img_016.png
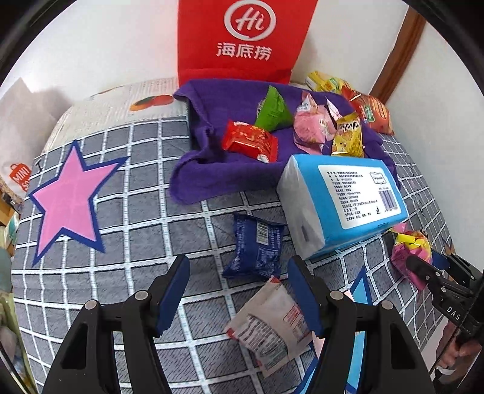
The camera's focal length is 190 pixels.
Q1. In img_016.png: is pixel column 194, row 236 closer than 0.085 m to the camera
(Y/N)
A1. N.

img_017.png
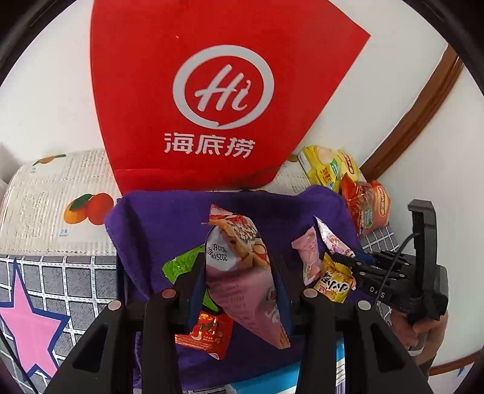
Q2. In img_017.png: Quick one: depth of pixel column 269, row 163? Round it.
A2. ~0.23 m.

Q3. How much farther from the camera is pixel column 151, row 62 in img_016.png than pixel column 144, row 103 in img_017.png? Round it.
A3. 0.15 m.

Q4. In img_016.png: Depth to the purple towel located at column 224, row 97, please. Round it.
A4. ~0.26 m.

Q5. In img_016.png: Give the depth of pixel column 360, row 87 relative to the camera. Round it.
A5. ~0.45 m.

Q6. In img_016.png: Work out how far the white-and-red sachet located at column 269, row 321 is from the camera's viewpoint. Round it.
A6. ~0.12 m.

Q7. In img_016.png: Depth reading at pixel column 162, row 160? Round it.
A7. ~0.20 m.

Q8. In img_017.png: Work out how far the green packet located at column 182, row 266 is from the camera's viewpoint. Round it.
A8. ~0.17 m.

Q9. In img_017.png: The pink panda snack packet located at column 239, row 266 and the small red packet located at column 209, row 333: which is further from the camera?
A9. The small red packet.

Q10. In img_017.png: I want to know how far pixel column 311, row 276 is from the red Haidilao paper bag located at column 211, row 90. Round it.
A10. ~0.24 m.

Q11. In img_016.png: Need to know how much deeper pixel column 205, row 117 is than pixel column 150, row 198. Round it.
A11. ~0.05 m.

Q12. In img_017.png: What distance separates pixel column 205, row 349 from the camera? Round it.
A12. ~0.14 m.

